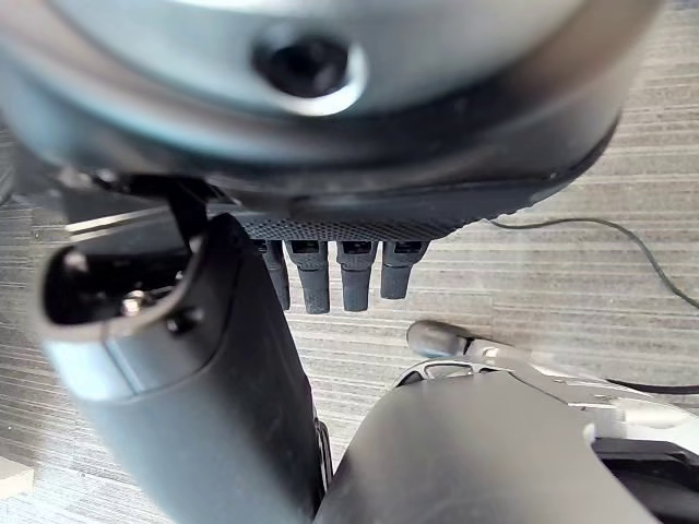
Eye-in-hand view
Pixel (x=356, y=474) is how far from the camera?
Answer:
Approximately 3.2 in
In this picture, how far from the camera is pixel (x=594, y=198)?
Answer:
Approximately 22.0 in
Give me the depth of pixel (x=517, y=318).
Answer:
Approximately 22.9 in
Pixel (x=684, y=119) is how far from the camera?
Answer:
Approximately 21.0 in
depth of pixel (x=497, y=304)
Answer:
Approximately 23.2 in
